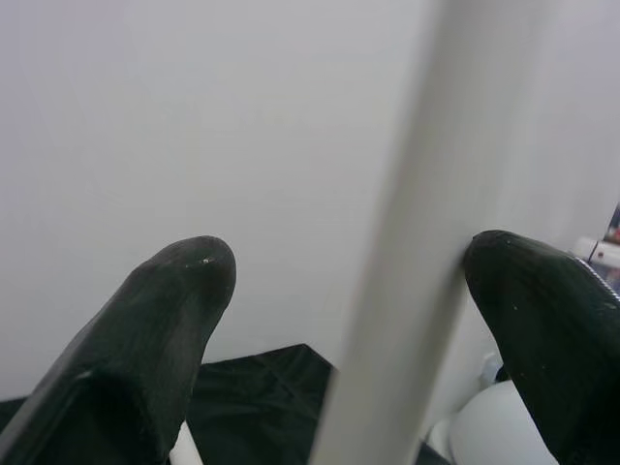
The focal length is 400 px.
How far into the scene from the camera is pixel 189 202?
1.587ft

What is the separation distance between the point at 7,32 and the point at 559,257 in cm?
43.4

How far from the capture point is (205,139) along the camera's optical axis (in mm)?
467

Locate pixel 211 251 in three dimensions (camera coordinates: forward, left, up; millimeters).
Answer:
(88, 23, -4)

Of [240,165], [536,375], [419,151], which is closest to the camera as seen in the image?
[536,375]

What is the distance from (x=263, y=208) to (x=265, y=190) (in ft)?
0.088

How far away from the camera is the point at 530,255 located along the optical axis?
7.7 centimetres

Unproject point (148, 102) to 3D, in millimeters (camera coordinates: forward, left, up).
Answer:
(415, 175, 137)

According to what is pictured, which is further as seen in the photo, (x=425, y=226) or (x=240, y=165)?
(x=240, y=165)

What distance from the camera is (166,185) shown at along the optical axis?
18.03 inches

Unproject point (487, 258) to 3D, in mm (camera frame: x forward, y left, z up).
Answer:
(86, -38, -6)

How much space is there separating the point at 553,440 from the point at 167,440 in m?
0.067

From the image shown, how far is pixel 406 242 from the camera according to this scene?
96 mm

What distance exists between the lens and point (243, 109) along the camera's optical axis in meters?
0.482

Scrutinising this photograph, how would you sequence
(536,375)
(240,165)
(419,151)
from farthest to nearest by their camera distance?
(240,165)
(419,151)
(536,375)

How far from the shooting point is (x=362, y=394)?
0.331ft

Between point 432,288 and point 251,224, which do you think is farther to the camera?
point 251,224

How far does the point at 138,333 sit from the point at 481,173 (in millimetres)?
81

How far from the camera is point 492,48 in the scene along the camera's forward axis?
0.278ft

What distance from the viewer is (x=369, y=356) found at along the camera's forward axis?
10.0cm

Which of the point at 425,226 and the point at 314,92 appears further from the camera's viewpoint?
the point at 314,92

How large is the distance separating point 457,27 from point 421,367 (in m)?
0.080
